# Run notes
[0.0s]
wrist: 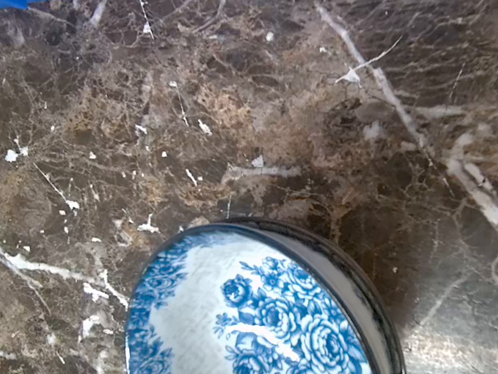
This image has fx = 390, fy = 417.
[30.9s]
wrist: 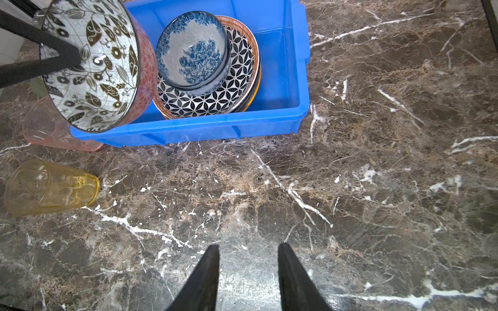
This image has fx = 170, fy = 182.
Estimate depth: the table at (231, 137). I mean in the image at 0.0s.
About 0.218 meters
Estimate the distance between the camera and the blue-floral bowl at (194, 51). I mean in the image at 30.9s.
About 0.306 meters
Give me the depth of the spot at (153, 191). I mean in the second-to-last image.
About 0.245 meters
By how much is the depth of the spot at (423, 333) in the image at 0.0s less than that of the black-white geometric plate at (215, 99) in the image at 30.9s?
0.139 meters
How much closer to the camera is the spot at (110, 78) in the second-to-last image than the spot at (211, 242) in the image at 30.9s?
0.039 meters
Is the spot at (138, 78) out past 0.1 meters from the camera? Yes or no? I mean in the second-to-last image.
Yes
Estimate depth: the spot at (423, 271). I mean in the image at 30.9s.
About 0.235 meters
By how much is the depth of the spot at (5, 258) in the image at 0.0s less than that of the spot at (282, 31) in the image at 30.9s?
0.049 meters
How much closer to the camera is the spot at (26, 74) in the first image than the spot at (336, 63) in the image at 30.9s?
0.045 meters
